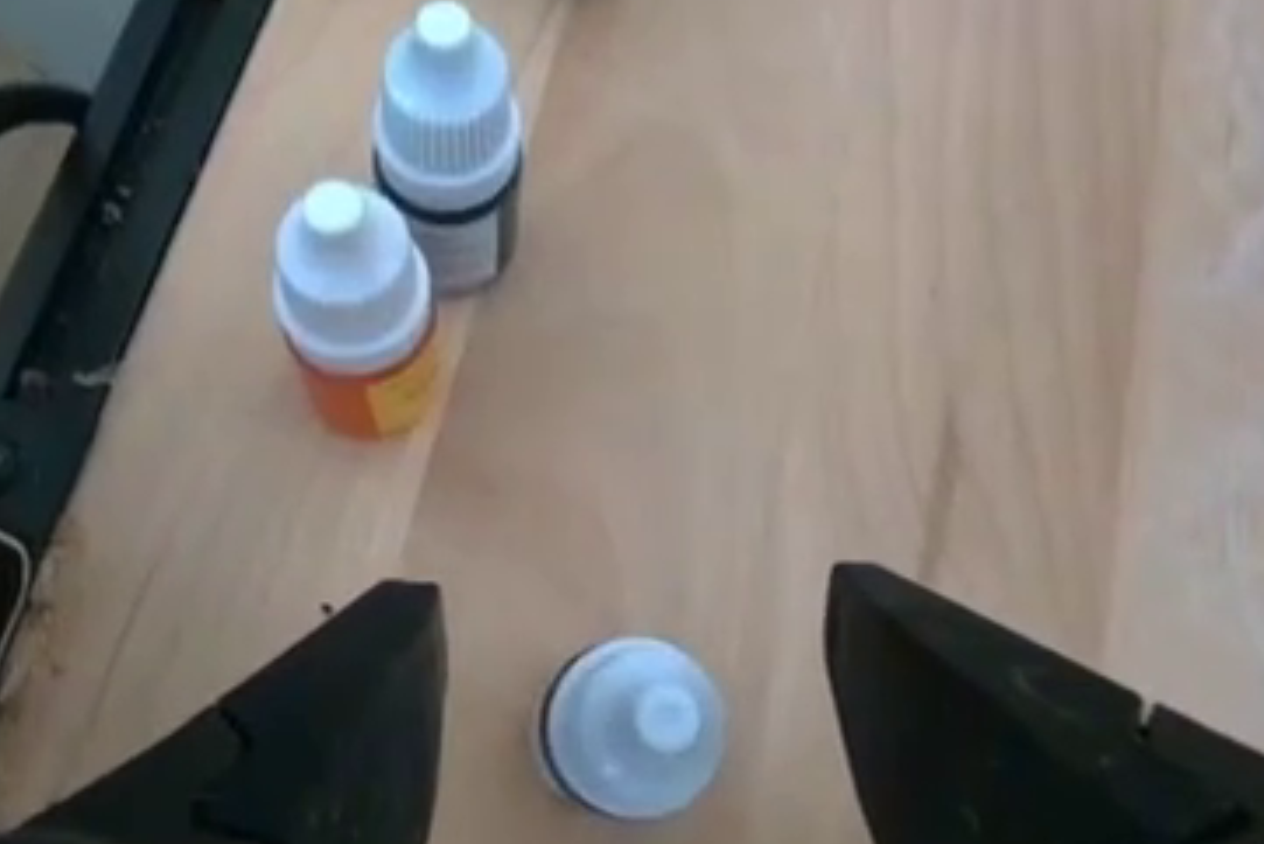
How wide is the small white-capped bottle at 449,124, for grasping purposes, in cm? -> 1.7 cm
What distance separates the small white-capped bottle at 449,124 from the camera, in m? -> 0.124 m
